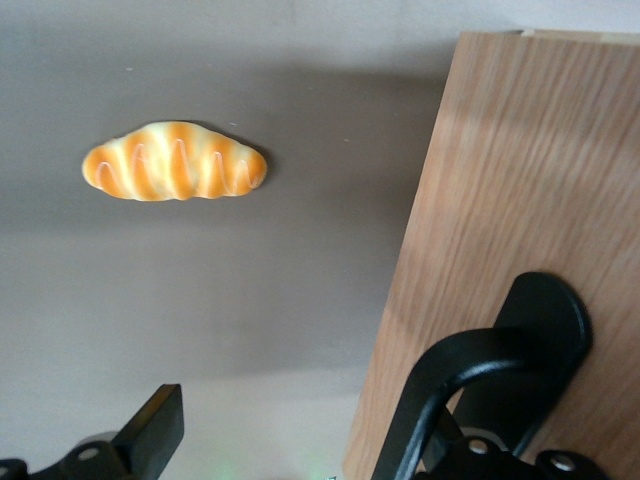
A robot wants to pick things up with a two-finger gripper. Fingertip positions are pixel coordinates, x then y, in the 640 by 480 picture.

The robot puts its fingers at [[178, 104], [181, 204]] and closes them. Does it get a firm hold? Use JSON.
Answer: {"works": true}

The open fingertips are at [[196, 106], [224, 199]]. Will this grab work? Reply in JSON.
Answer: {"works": true}

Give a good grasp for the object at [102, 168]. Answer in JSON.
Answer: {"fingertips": [[172, 106], [186, 202]]}

